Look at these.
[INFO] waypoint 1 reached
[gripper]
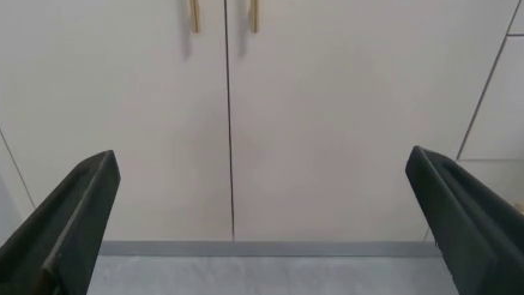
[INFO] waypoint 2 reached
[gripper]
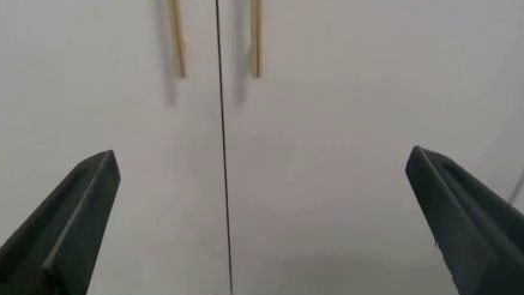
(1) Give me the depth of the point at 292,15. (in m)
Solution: 0.423
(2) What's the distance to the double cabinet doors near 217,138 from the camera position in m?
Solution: 0.508
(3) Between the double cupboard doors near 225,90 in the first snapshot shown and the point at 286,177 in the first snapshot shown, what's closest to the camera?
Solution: double cupboard doors near 225,90 in the first snapshot shown
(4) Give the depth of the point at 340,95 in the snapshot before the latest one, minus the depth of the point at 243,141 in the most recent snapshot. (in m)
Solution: 0.146
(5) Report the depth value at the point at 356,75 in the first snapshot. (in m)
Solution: 0.637
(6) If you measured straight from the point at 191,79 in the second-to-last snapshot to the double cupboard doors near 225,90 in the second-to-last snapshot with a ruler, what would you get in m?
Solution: 0.058
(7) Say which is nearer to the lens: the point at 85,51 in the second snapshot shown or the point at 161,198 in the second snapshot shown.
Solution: point at 85,51 in the second snapshot shown
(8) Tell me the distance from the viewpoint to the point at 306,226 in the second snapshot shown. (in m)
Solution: 0.611
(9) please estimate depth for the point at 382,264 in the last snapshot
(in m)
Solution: 0.674
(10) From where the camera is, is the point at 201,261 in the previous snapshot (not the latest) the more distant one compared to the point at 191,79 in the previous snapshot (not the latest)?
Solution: Yep
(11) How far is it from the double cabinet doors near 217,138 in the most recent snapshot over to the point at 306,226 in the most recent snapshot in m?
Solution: 0.214
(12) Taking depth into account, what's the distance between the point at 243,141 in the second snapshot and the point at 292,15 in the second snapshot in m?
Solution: 0.166
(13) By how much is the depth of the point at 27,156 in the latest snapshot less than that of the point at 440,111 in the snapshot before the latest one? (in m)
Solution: 0.182
